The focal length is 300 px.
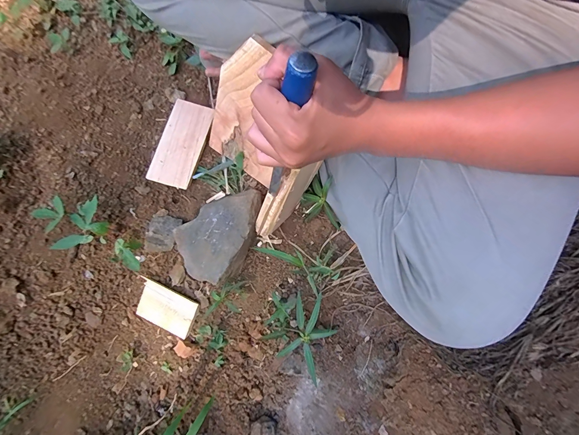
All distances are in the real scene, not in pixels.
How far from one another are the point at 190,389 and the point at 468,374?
0.436m

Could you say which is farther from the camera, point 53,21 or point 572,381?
point 53,21

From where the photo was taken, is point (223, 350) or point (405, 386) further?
point (223, 350)

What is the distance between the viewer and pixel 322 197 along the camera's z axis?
459 mm

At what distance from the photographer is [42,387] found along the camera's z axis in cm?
51.8

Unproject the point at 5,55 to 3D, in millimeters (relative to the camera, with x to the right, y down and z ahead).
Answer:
(-541, -309, 571)

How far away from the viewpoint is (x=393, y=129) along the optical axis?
0.257 meters

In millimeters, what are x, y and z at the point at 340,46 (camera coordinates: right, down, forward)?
(73, -245, 430)

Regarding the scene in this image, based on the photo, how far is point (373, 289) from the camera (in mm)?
467

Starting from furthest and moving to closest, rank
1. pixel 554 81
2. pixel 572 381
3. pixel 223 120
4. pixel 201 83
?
pixel 201 83
pixel 223 120
pixel 572 381
pixel 554 81

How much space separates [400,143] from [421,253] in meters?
0.107

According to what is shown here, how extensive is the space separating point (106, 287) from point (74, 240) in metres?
0.129

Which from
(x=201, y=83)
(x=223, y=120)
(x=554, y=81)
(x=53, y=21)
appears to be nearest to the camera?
(x=554, y=81)

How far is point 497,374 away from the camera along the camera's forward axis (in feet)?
1.209

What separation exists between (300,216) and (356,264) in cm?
12.4

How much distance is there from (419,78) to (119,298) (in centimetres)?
59.0

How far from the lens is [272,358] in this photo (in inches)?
20.06

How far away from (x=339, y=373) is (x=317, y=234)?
22.4 centimetres

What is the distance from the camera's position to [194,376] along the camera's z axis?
0.523 metres

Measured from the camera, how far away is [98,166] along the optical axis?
0.514m

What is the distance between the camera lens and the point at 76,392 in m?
0.523

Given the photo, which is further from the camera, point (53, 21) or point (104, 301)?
point (53, 21)

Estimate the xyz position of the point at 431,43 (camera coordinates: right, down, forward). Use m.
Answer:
(0.163, -0.200, 0.344)
